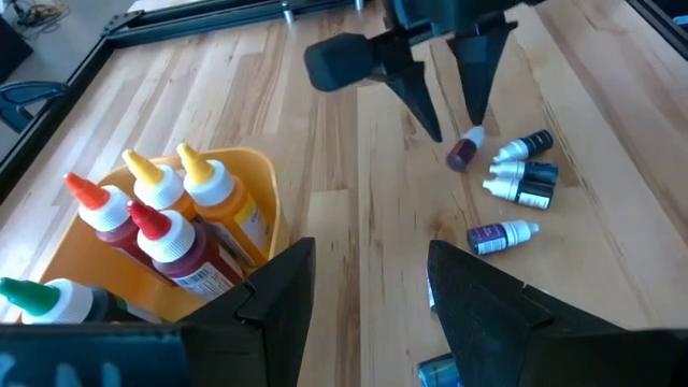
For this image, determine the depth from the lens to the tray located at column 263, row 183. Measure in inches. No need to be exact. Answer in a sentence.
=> Seen from the camera, the tray located at column 263, row 183 lies at a depth of 10 inches.
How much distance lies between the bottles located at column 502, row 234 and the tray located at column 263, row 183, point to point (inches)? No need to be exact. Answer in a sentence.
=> The tray located at column 263, row 183 lies at a distance from the bottles located at column 502, row 234 of about 7 inches.
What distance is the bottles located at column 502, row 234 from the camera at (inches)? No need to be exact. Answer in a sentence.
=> From the viewpoint of this photo, the bottles located at column 502, row 234 are 10 inches away.
